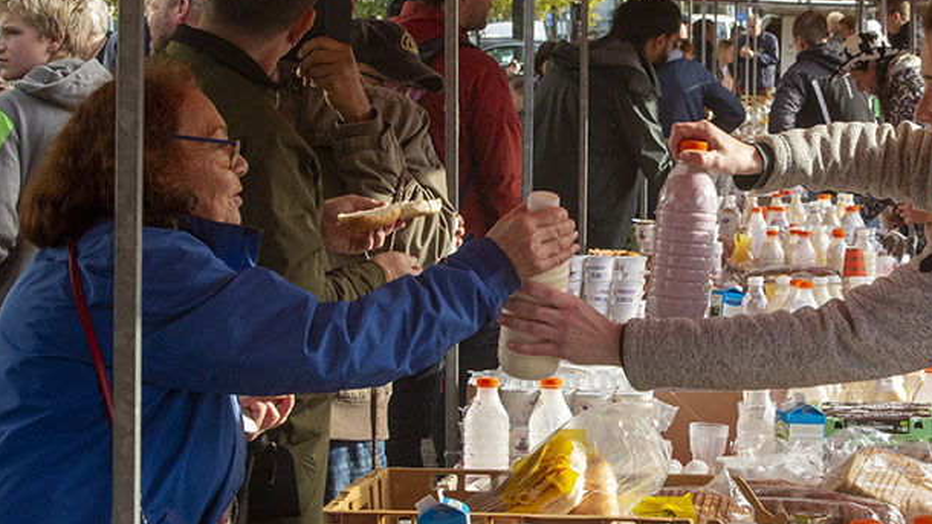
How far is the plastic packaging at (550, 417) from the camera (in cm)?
439.8
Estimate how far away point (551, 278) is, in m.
2.982
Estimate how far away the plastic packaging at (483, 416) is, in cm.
430.9
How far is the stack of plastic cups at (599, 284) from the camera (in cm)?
603.1
